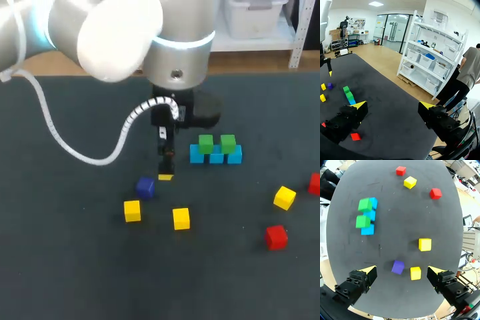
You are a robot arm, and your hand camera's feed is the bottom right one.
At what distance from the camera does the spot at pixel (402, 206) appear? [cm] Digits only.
20.6

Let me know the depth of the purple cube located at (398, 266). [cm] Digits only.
19.0

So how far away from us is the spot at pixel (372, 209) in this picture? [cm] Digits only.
18.2

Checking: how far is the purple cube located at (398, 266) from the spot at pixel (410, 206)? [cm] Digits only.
19.0

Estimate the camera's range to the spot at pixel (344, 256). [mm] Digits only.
226

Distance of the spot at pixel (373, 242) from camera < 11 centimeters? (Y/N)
N

